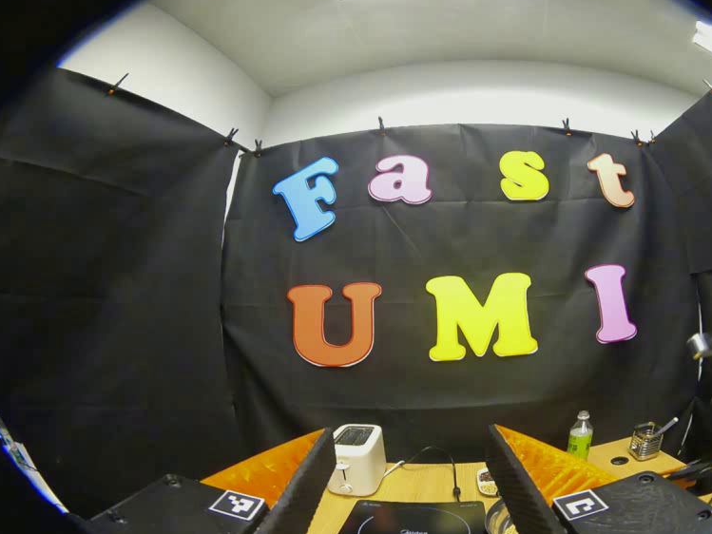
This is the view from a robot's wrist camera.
- point column 347, row 495 vs point column 561, row 331, which is further away
= point column 561, row 331
- Less than 400 mm between the lens and point column 462, row 191?
= No.
- What's the camera's distance to point column 541, row 193, in millimetres? Just the number.
= 902
- From the camera, how far is point column 306, row 161, in millimetres? Just the number.
= 1154
- Report the depth value at point column 202, row 144. In millimetres, please. Just the number.
= 1017
- Is point column 402, row 387 nearer than 500 mm to the camera or not?
= No.
